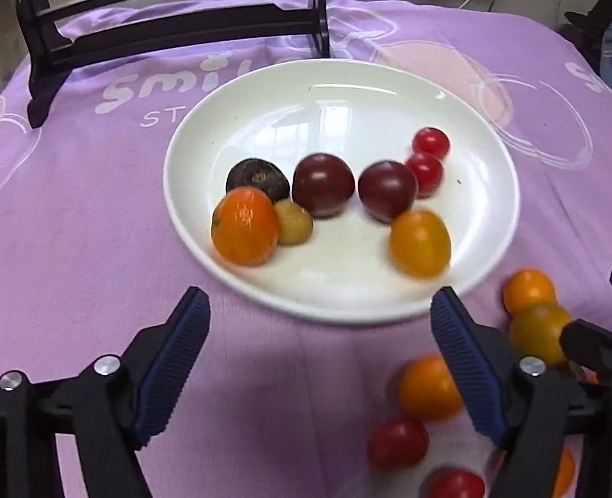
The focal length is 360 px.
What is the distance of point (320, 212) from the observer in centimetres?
22.5

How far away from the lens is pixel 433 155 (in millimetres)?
242

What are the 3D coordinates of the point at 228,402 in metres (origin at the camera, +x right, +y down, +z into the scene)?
(-0.042, 0.085, 0.184)

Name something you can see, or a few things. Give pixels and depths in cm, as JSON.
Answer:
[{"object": "purple printed cloth", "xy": [59, 225], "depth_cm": 23.9}, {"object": "yellow-orange fruit", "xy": [419, 243], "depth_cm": 19.3}, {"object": "white plate", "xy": [325, 78], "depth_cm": 31.0}, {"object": "tangerine", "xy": [245, 234], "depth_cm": 19.3}]

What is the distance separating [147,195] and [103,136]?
0.323 ft

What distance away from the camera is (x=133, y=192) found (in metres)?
0.258

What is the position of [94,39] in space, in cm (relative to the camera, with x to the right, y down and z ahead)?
(-25.3, -23.3, 31.9)

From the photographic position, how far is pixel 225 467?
164mm

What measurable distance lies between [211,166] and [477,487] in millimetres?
270

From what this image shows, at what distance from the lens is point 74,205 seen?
0.819 feet

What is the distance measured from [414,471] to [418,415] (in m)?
0.039

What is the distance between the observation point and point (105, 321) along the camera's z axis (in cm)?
20.4

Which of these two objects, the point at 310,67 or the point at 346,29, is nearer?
the point at 310,67

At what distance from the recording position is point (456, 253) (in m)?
0.226

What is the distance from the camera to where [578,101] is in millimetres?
326

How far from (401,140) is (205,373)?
0.232 metres

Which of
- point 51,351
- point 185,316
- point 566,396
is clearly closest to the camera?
point 566,396

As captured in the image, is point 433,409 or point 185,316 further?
point 433,409
